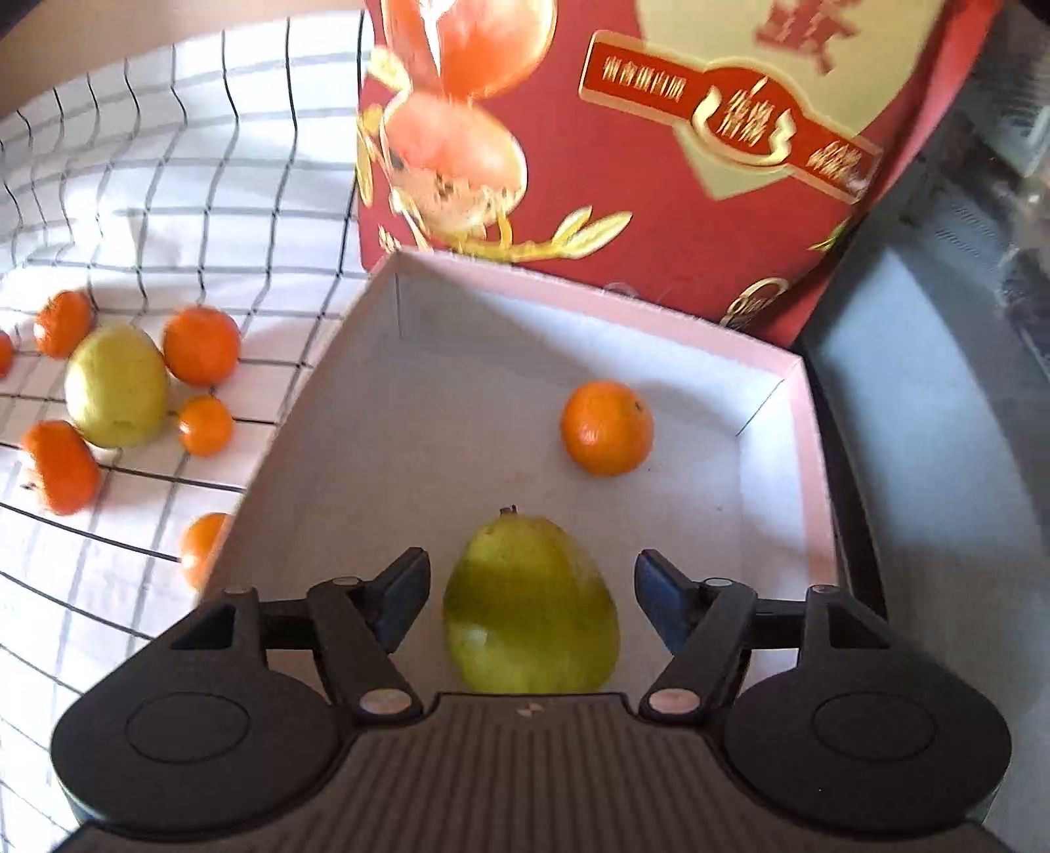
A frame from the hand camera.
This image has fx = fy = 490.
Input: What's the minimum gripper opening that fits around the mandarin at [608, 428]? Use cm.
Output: My estimate is 4.2 cm.
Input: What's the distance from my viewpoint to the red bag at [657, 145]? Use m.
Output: The depth is 0.152 m.
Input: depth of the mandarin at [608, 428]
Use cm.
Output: About 20.5 cm.
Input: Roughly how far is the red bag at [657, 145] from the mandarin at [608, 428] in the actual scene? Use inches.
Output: About 4.6 in, straight-line.
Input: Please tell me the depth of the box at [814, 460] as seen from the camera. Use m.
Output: Roughly 0.173 m from the viewpoint.
